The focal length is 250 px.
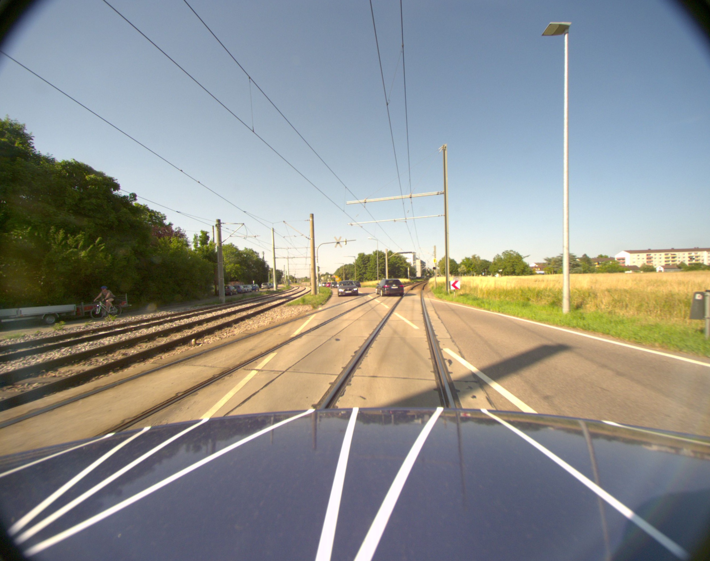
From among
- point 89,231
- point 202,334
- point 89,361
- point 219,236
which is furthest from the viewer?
point 219,236

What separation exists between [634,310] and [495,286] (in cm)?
739

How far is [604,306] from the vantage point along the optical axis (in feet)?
25.1

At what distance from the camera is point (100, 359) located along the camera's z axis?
6.30 m

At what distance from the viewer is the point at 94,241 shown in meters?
17.3

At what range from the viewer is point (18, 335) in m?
10.4

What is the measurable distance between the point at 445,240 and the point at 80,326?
21117 millimetres

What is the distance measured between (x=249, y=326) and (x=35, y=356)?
5.42 metres

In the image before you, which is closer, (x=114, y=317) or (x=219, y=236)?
(x=114, y=317)

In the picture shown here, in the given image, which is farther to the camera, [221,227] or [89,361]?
[221,227]

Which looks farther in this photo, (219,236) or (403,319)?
(219,236)

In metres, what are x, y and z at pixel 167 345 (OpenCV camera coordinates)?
(-5.81, 1.89, 7.65)

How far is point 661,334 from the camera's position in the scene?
509cm

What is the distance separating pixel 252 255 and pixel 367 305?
70671 millimetres

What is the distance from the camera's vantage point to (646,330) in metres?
5.39

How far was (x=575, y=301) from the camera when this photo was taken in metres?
8.68

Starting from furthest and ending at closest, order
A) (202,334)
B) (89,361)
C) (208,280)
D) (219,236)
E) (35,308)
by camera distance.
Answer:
1. (208,280)
2. (219,236)
3. (35,308)
4. (202,334)
5. (89,361)

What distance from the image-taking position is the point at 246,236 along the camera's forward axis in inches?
867

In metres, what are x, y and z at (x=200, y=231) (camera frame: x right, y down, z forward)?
(-22.14, -7.30, 35.42)

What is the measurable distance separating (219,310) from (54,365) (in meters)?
10.3

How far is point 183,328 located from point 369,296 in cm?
1363

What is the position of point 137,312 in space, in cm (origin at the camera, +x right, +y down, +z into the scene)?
(-1580, 211, 1799)

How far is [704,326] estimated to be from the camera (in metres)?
5.24
